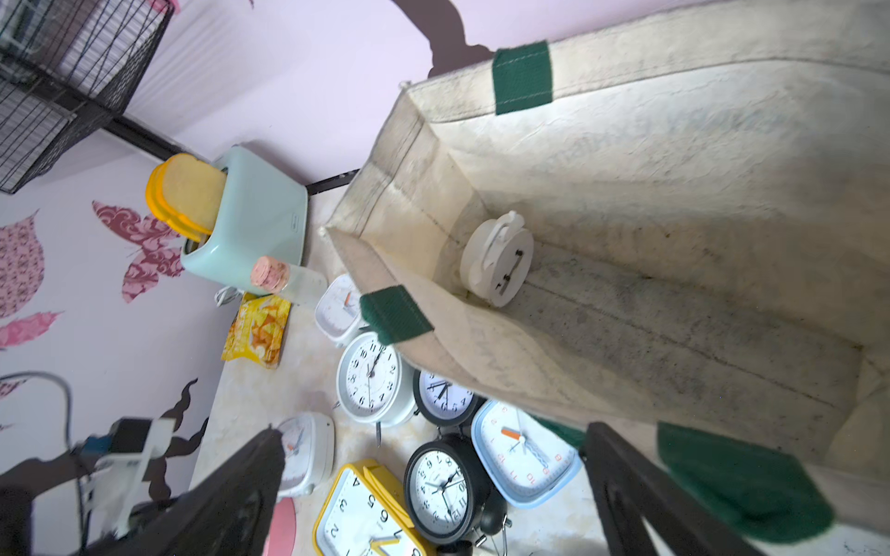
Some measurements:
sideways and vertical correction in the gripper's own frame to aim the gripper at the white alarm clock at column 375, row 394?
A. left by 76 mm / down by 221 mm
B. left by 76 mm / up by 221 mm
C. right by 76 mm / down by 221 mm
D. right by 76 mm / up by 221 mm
A
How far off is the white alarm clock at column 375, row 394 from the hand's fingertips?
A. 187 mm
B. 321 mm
B
